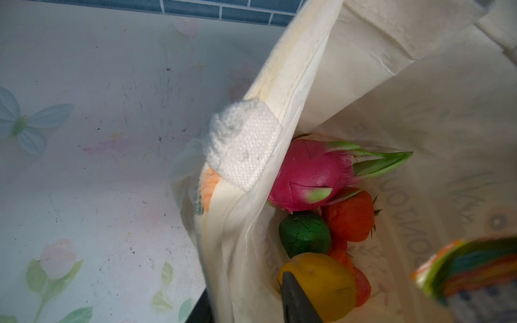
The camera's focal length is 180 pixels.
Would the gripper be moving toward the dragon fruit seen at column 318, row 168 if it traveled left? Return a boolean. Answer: False
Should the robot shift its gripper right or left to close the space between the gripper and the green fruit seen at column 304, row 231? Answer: Right.
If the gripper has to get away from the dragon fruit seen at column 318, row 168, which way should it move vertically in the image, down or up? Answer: Down.
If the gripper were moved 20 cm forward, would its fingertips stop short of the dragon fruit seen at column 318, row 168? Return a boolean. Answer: False
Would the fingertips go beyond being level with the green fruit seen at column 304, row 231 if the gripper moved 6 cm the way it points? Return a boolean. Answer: False
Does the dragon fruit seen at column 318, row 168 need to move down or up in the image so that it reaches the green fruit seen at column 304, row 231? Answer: Down.
